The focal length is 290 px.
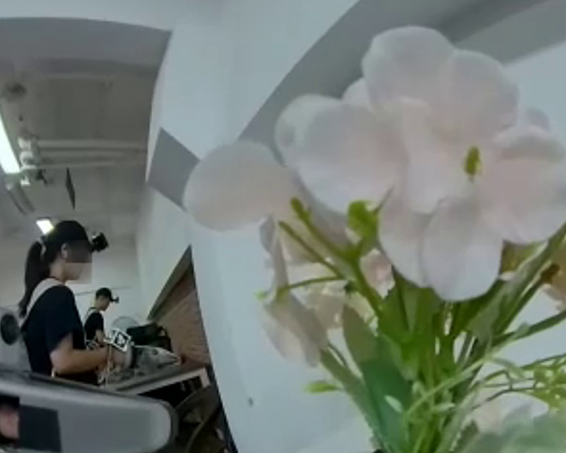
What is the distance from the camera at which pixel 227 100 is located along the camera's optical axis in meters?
1.006

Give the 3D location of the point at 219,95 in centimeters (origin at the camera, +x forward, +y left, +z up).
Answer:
(108.3, 23.5, 45.1)

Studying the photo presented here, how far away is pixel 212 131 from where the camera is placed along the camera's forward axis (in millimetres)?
1049

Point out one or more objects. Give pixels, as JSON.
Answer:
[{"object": "flowers", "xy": [440, 194]}]

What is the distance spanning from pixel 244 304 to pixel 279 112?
54.0 centimetres

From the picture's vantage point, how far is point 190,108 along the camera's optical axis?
105.3cm

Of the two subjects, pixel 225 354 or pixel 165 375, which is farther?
pixel 165 375

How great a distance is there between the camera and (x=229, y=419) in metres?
1.060

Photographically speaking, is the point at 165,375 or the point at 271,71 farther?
the point at 165,375

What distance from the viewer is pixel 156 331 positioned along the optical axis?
120.09 inches

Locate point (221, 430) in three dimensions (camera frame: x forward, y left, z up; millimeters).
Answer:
(1365, 405, -1014)

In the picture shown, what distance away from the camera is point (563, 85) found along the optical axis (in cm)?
29.7

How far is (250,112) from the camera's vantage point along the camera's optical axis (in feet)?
2.722

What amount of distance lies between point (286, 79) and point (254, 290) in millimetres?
581

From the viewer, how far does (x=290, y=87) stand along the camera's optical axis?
2.338 ft

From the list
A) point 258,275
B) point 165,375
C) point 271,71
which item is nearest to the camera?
point 271,71

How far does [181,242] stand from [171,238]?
1.138 ft

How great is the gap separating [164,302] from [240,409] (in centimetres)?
298.4
